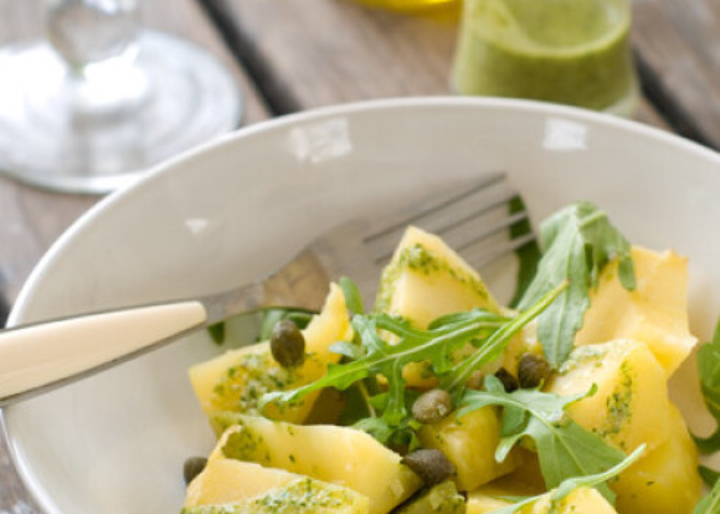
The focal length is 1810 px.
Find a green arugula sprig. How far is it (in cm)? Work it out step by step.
Pixel: (416, 351)
Opposite edges: (260, 401), (566, 287)
Apparent size = sqrt((566 - 260)^2 + (401 - 287)^2) = 327 px
True size ≈ 7.8 cm
Depth = focal length * true size / apparent size = 1810 * 7.8 / 327 = 43.2 cm
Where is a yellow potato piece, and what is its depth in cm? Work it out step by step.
Pixel: (428, 290)
Opposite edges: (425, 388), (431, 234)
Apparent size = sqrt((431 - 425)^2 + (388 - 234)^2) = 154 px
True size ≈ 3.9 cm
Depth = focal length * true size / apparent size = 1810 * 3.9 / 154 = 45.8 cm
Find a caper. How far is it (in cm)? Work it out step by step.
Pixel: (429, 466)
Opposite edges: (403, 457), (453, 473)
Apparent size = sqrt((453 - 403)^2 + (473 - 457)^2) = 52 px
True size ≈ 1.2 cm
Depth = focal length * true size / apparent size = 1810 * 1.2 / 52 = 41.8 cm
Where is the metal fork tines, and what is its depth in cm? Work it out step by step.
Pixel: (440, 213)
Opposite edges: (319, 257), (522, 207)
Apparent size = sqrt((522 - 319)^2 + (257 - 207)^2) = 209 px
True size ≈ 5.9 cm
Depth = focal length * true size / apparent size = 1810 * 5.9 / 209 = 51.1 cm
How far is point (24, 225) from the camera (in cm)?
56.5
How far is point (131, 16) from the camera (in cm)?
61.0
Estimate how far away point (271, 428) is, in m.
0.426
